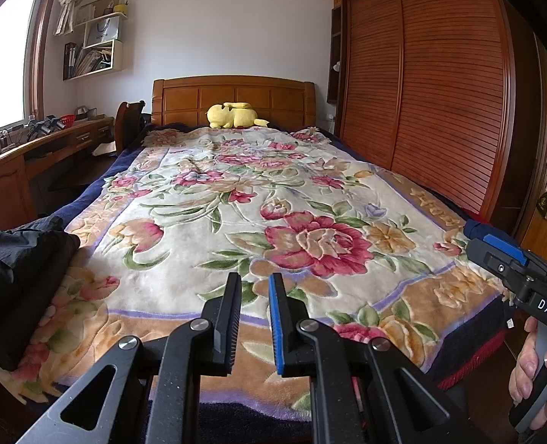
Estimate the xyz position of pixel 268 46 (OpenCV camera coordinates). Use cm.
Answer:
(-1.1, -157.3, 169.0)

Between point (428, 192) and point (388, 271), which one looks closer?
point (388, 271)

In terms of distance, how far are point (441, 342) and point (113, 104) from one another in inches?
98.78

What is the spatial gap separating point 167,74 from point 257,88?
81.1 centimetres

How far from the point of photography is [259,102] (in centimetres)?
185.3

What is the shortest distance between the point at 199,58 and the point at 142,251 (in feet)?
6.303

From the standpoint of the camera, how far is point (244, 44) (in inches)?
64.53

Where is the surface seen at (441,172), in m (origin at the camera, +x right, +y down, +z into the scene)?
(0.796, -0.231, 0.886)

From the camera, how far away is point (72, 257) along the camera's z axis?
1.256ft

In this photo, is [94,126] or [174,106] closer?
[94,126]

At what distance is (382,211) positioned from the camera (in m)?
0.747

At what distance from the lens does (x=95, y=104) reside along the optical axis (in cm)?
151.0

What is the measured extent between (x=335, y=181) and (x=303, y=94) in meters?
1.396

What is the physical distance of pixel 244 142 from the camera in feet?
4.820

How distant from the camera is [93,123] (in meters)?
1.313

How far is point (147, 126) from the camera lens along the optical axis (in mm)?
1509

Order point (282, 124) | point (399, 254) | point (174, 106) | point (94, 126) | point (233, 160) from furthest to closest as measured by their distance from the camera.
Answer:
point (282, 124)
point (174, 106)
point (94, 126)
point (233, 160)
point (399, 254)

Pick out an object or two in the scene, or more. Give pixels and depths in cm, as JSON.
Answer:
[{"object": "bed", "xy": [185, 242], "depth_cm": 49.9}]
